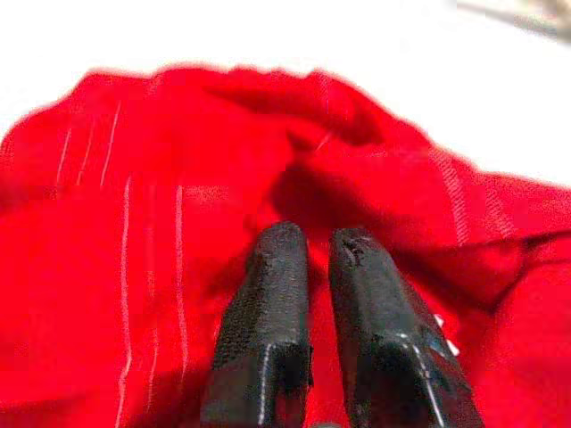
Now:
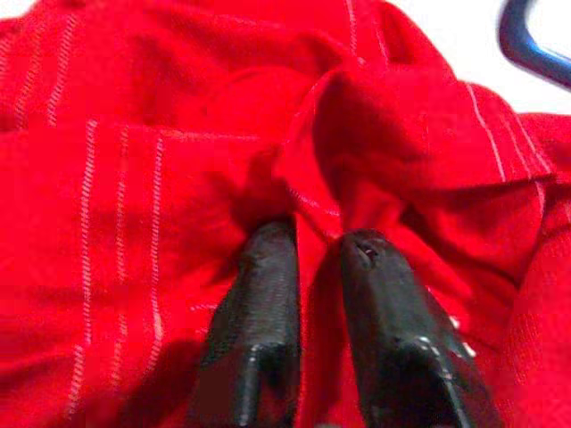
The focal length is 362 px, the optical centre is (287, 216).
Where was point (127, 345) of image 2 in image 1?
[161, 371]
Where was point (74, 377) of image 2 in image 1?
[120, 396]
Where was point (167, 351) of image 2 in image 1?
[192, 377]
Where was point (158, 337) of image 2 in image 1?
[185, 365]
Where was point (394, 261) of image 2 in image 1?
on the gripper
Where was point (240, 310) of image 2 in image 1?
on the gripper
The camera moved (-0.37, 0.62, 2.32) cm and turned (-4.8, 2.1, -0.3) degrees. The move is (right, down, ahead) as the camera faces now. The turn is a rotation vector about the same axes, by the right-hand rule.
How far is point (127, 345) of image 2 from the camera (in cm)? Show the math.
In image 1: (161, 371)
Lens distortion: small
Without the rotation = (161, 371) rotated by (4.8, -2.1, 0.3) degrees = (149, 337)
Shift in x = 149 - 127 = 22 px
Pixels from centre = 149 - 287 = -138 px
Depth = (focal length * move right - pixels from centre * move ahead) / shift = (362 * (-0.37) - (-138) * 2.32) / 22 = (-133.94 - (-320.16)) / 22 = 186.22 / 22 = 8.5 cm
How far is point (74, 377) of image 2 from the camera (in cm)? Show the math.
In image 1: (120, 396)
Lens distortion: small
Without the rotation = (120, 396) rotated by (4.8, -2.1, 0.3) degrees = (109, 361)
Shift in x = 109 - 74 = 35 px
Pixels from centre = 109 - 287 = -178 px
Depth = (focal length * move right - pixels from centre * move ahead) / shift = (362 * (-0.37) - (-178) * 2.32) / 35 = (-133.94 - (-412.96)) / 35 = 279.02 / 35 = 8.0 cm
